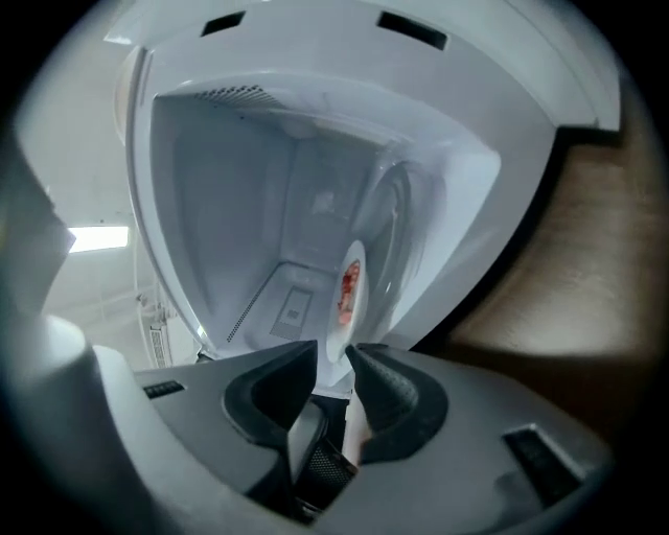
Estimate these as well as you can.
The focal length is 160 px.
How far apart, point to point, are the spot at pixel (223, 152) and the spot at pixel (407, 343) in inches?
8.6in
Give an estimate of the distance between the spot at pixel (287, 338) and the spot at pixel (230, 347). Answer in inches.
3.5in
Which is nearer in depth, the spot at pixel (223, 152) or the spot at pixel (253, 291)?
The spot at pixel (223, 152)
Can you tell how far the spot at pixel (230, 347) is from the camera in inches?
7.1in
At what distance from the camera does the spot at pixel (287, 338) appear in inches?
9.4in
Estimate how far from the lens the spot at pixel (456, 272) is. Answer in inches.
2.7in
Does the spot at pixel (406, 276) lie beyond 7.6in of the camera? Write 1 for yes and 0 for no.
0
